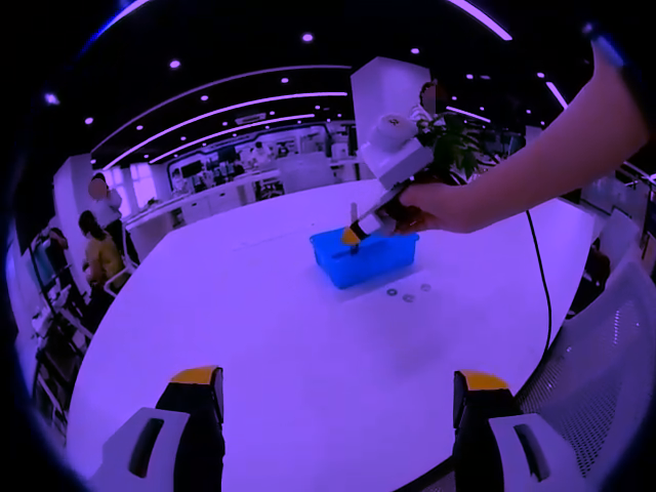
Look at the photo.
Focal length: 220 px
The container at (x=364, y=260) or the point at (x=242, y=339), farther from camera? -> container at (x=364, y=260)
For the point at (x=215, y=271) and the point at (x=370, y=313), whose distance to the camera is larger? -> point at (x=215, y=271)
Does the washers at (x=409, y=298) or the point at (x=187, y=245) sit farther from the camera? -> point at (x=187, y=245)
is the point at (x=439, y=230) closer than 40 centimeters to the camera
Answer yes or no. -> No
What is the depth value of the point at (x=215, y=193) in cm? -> 216.8
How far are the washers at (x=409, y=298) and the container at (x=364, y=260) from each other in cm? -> 8.9
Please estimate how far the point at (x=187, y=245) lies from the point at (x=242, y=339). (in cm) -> 58.9
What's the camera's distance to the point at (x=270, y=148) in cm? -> 449.4
